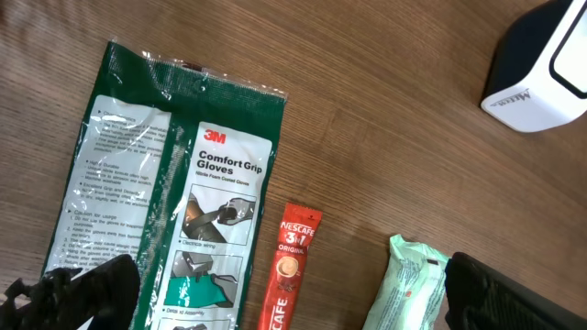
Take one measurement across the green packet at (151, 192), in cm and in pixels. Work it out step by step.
Real size ≈ 13.2 cm
Opposite edges: (70, 171), (259, 221)
Size in the image = √((259 − 70)² + (221 − 171)²) = 196 px
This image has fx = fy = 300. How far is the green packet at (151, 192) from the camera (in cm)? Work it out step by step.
Depth = focal length × real size / size in the image = 300 × 13.2 / 196 = 20.2 cm
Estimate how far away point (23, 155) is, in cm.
19.4
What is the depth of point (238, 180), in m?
0.227
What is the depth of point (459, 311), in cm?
8.5
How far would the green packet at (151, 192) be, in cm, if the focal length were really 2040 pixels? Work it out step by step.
Depth = focal length × real size / size in the image = 2040 × 13.2 / 196 = 137.4 cm
